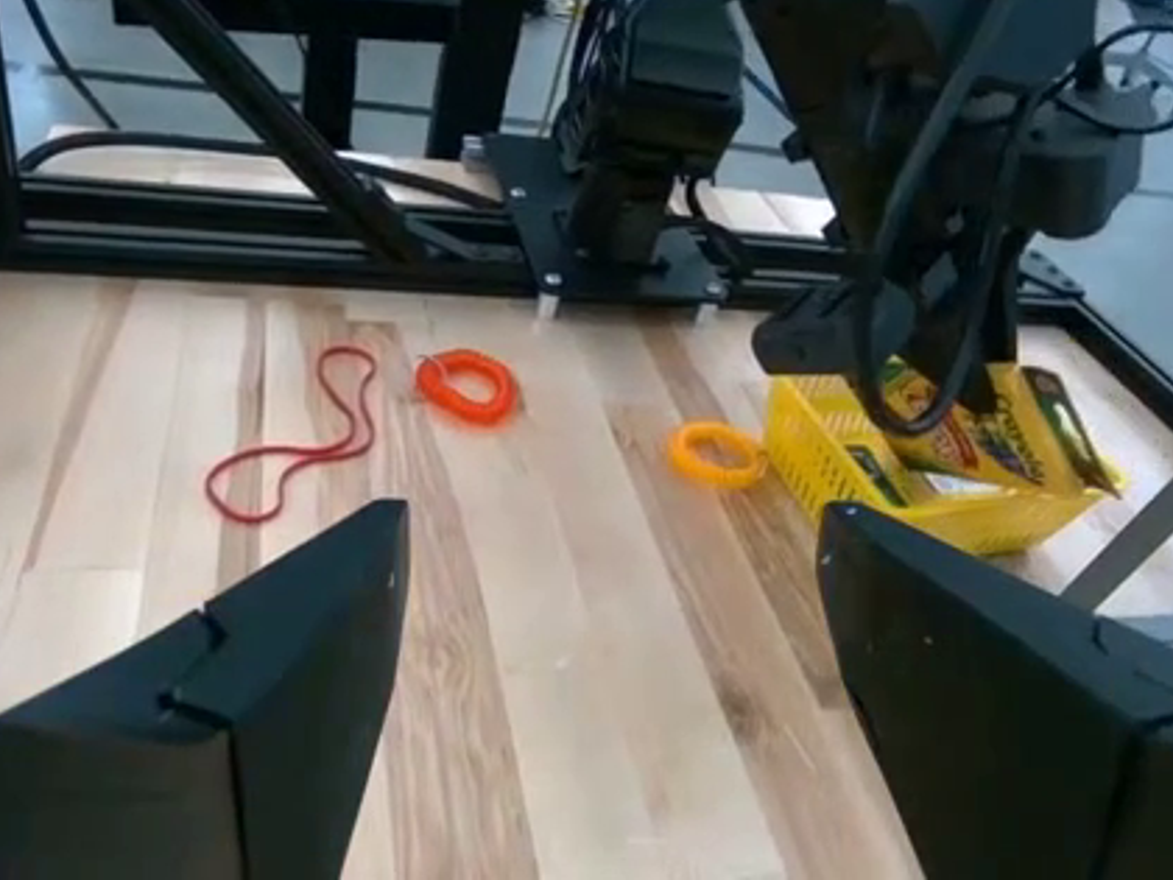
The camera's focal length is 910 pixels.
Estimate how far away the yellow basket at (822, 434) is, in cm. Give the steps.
Actual size ≈ 14.7 cm
Edges: (769, 427), (1038, 544)
Size in pixels = √((1038 − 769)² + (544 − 427)²) = 293 px
Distance from the camera = focal length × actual size / size in pixels = 910 × 14.7 / 293 = 45.7 cm
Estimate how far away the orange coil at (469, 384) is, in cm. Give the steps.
Actual size ≈ 5.8 cm
Edges: (420, 360), (515, 408)
Size in pixels = √((515 − 420)² + (408 − 360)²) = 106 px
Distance from the camera = focal length × actual size / size in pixels = 910 × 5.8 / 106 = 49.8 cm
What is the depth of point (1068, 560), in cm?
47.1
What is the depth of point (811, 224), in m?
0.733
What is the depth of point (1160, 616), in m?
0.451
